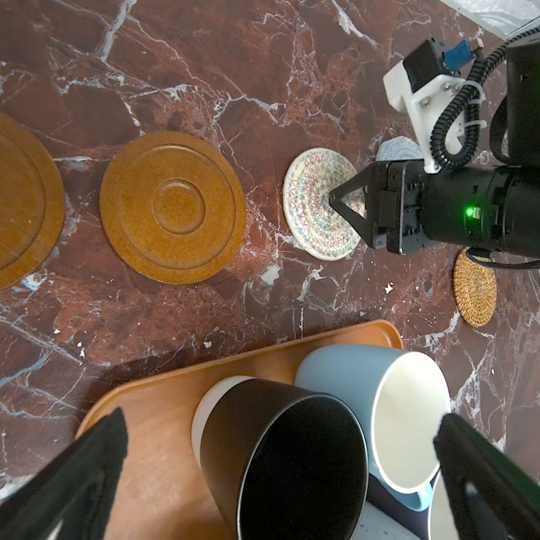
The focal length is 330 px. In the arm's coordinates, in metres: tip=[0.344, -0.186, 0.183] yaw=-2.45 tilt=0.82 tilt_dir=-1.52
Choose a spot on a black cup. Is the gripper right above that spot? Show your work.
Black cup: pixel (283, 445)
Spot straight below the gripper: (148, 356)
Error right in the picture: about 0.095 m
Error up in the picture: about -0.066 m
Picture right, in the arm's axes = (cos(yaw), sin(yaw)) = (cos(-2.45), sin(-2.45)) = (-0.770, -0.638)
Picture up, in the arm's axes = (-sin(yaw), cos(yaw)) = (0.638, -0.770)
Move = error right * picture right + error up * picture up = 0.095 * (-0.770, -0.638) + (-0.066) * (0.638, -0.770) = (-0.115, -0.010) m
Target = tip + move = (0.344, -0.186) + (-0.115, -0.010) = (0.229, -0.196) m
Length of the move = sqrt((-0.115)^2 + (-0.010)^2) = 0.115 m
Lined up (within 0.02 m)? 0.115 >= 0.02, so no
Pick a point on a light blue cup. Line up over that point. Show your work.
Light blue cup: pixel (397, 426)
Spot straight below the gripper: (148, 356)
Error right in the picture: about 0.177 m
Error up in the picture: about -0.057 m
Picture right, in the arm's axes = (cos(yaw), sin(yaw)) = (cos(-2.45), sin(-2.45)) = (-0.770, -0.638)
Picture up, in the arm's axes = (-sin(yaw), cos(yaw)) = (0.638, -0.770)
Move = error right * picture right + error up * picture up = 0.177 * (-0.770, -0.638) + (-0.057) * (0.638, -0.770) = (-0.173, -0.069) m
Target = tip + move = (0.344, -0.186) + (-0.173, -0.069) = (0.171, -0.255) m
Length of the move = sqrt((-0.173)^2 + (-0.069)^2) = 0.186 m
Lined up before the move (within 0.02 m)? 0.186 >= 0.02, so no
